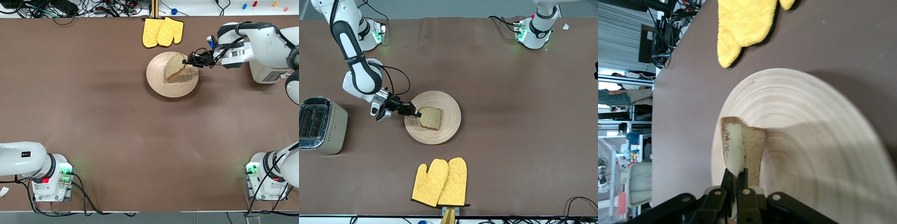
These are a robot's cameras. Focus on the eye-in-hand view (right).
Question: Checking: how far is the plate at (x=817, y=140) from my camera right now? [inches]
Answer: Maybe 8.5 in.

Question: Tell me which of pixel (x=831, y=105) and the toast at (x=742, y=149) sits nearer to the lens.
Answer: The nearer one is the toast at (x=742, y=149).

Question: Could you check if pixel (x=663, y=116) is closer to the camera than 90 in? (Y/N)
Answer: Y.

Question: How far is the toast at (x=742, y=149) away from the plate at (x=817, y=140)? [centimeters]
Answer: About 10.6 cm.

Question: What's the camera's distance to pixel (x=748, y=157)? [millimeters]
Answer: Estimated at 190 mm.

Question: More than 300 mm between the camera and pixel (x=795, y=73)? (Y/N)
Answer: N.

